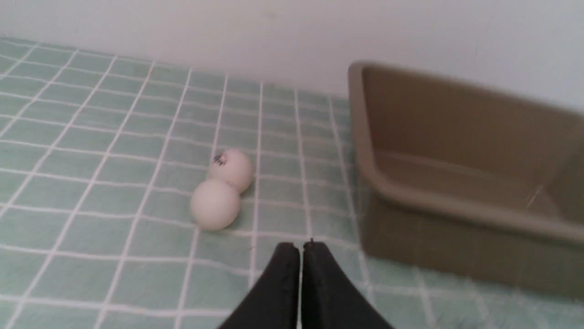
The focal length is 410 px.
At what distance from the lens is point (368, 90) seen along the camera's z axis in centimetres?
45.1

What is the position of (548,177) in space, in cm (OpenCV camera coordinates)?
(30.4, 1.0, 49.4)

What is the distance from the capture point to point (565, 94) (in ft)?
1.997

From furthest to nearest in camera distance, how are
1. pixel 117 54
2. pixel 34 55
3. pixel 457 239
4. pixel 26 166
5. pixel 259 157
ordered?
1. pixel 117 54
2. pixel 34 55
3. pixel 259 157
4. pixel 26 166
5. pixel 457 239

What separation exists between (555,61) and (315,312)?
2.075 ft

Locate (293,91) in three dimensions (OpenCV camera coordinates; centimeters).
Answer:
(-0.1, -10.8, 56.8)

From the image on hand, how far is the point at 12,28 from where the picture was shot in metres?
0.519

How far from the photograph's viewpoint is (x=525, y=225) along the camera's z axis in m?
0.282

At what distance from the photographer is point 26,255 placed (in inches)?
10.99

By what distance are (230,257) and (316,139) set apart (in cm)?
20.8

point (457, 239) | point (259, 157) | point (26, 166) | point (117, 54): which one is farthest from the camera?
point (117, 54)

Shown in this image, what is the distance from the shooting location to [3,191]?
31.9cm

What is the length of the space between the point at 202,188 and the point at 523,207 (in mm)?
365

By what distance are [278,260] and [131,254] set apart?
0.232 m

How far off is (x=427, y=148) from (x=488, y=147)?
72 millimetres

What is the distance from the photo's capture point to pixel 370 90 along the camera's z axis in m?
0.451

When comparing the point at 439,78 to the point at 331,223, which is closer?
the point at 331,223

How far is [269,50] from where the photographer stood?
54.7 centimetres

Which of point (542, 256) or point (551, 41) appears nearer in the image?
point (542, 256)

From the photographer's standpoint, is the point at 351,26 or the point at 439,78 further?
the point at 351,26

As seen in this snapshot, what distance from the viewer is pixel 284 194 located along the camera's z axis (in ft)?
1.291

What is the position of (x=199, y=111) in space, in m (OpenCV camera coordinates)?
(-0.110, -0.067, 0.477)

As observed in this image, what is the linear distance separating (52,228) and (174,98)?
22.6cm
